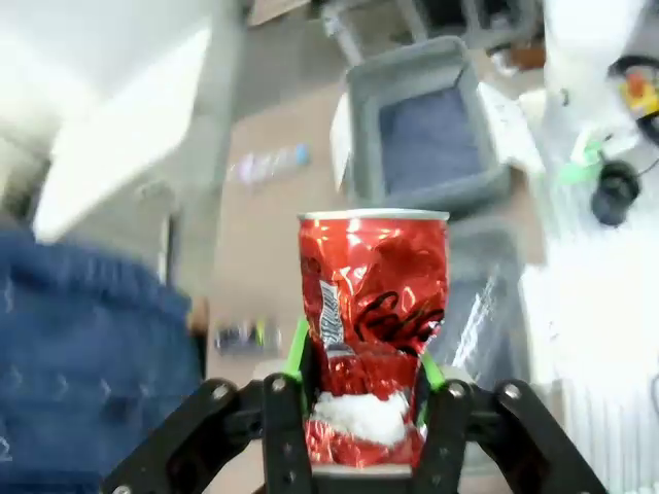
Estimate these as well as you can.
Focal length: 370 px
Of the red can at 373,310 and point 342,34, the camera is closer to the red can at 373,310.
Relative to the camera, point 222,425 sits at a depth of 100 mm.
The distance between the lens and point 18,297 is 421 mm.
The distance between the lens and point 383,132 is 655 mm.
